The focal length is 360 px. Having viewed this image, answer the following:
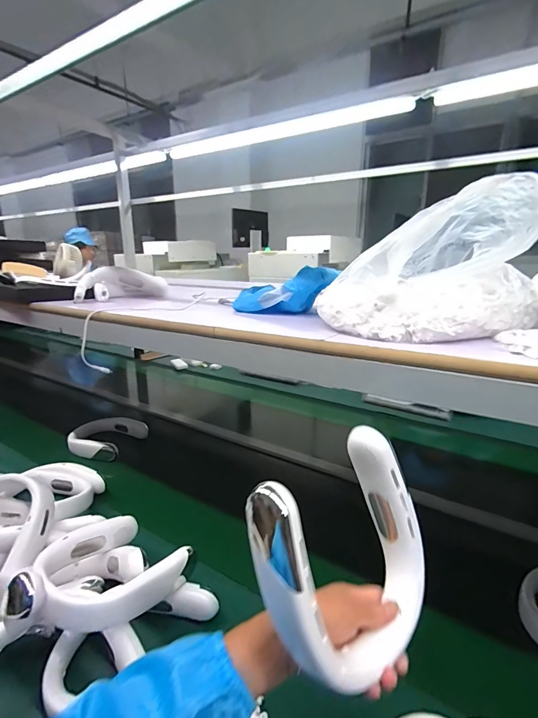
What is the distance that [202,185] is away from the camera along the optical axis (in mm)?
1777

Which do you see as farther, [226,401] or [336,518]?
[226,401]

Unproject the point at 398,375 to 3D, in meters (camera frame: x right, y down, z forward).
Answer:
(0.550, 0.070, 1.549)

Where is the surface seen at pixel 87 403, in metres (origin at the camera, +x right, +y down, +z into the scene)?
(-0.991, 0.242, 1.984)

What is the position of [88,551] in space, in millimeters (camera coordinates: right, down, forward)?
(-305, 324, 612)

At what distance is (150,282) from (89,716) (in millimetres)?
852

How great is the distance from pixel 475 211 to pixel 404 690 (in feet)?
2.12

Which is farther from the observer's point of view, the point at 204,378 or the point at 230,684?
the point at 204,378

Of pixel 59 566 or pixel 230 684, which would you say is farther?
pixel 59 566

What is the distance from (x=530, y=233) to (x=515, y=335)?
4.70 inches

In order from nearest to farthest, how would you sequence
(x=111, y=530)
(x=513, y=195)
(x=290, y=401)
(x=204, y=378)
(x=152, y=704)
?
(x=152, y=704) < (x=513, y=195) < (x=111, y=530) < (x=290, y=401) < (x=204, y=378)

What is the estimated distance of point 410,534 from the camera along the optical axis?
40.3 cm

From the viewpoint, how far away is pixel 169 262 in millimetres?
2519

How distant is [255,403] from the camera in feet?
6.15

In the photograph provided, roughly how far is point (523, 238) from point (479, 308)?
0.09 m

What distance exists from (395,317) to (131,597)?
507 mm

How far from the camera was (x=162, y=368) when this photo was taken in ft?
6.78

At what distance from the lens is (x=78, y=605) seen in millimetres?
461

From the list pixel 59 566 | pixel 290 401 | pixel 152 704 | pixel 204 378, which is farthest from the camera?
pixel 204 378

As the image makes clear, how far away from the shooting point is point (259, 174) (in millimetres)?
1748

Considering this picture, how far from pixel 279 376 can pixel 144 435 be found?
2.517 feet

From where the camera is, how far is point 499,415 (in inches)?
52.49

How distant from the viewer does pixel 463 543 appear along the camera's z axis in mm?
802
